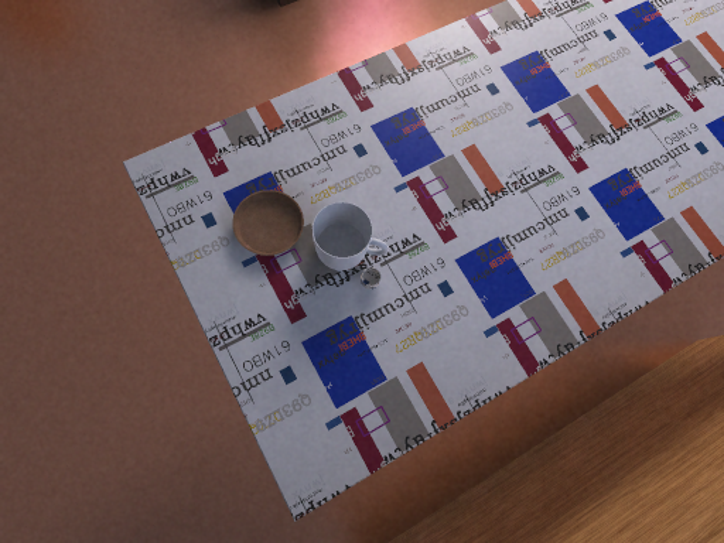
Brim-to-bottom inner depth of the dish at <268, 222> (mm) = 13
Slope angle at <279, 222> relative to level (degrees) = 0
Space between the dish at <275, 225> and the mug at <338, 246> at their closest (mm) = 23
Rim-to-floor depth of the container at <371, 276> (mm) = 15
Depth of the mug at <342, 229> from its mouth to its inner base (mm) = 70
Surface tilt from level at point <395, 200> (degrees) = 0
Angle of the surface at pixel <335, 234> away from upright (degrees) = 89
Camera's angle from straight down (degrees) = 17
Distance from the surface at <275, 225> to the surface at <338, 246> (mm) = 107
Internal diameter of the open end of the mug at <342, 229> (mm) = 85
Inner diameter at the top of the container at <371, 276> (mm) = 28
